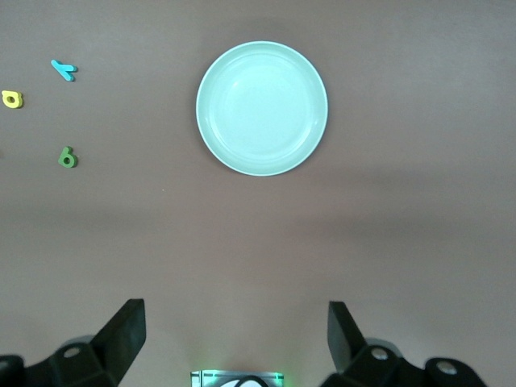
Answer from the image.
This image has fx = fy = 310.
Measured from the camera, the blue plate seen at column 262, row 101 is 49 cm away.
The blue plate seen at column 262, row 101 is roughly 20 cm across.
